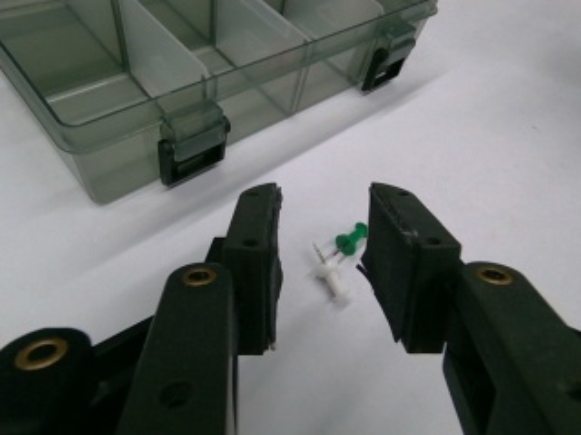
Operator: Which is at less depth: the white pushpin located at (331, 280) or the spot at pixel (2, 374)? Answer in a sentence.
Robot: The nearer one is the spot at pixel (2, 374).
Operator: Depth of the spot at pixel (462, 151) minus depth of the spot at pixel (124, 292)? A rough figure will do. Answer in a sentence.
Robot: The spot at pixel (462, 151) is farther by 7 cm.
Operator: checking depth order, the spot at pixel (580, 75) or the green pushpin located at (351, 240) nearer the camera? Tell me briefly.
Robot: Looks like the green pushpin located at (351, 240).
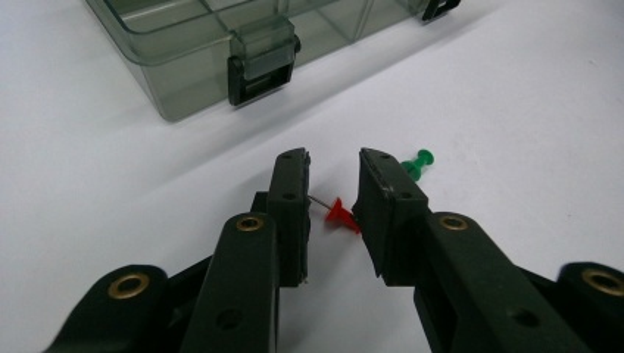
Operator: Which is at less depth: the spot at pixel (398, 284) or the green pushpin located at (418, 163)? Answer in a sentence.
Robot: The nearer one is the spot at pixel (398, 284).
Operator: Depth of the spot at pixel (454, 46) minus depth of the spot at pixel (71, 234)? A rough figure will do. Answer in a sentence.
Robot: The spot at pixel (454, 46) is farther by 8 cm.
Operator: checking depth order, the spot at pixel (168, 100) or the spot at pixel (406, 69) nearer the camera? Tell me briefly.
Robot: Looks like the spot at pixel (168, 100).
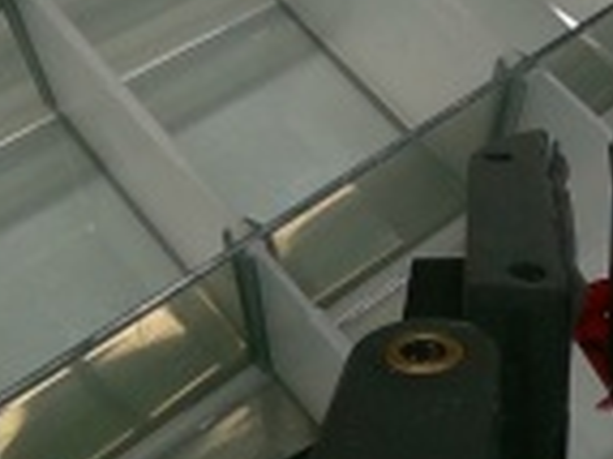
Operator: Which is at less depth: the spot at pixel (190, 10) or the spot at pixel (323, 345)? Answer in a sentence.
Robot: The nearer one is the spot at pixel (323, 345).
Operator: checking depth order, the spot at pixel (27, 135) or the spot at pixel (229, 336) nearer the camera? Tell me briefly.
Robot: Looks like the spot at pixel (229, 336).
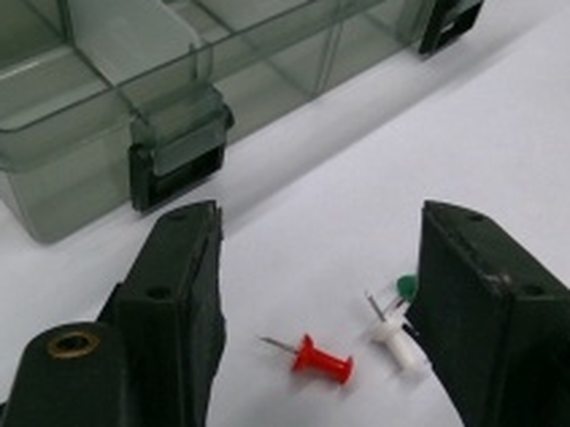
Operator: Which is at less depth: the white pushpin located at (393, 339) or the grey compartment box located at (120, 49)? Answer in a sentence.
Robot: The nearer one is the white pushpin.
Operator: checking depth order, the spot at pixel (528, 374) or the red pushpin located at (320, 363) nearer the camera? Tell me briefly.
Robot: Looks like the spot at pixel (528, 374).
